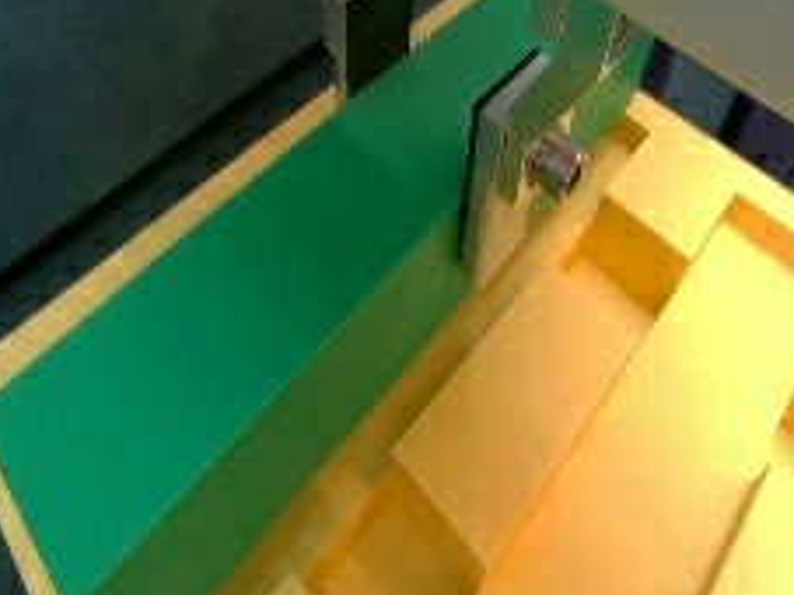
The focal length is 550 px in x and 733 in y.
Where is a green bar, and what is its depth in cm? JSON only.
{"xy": [148, 449], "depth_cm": 9.2}
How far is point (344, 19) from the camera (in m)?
0.126
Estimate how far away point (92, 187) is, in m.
0.250
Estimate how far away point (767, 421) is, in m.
0.158
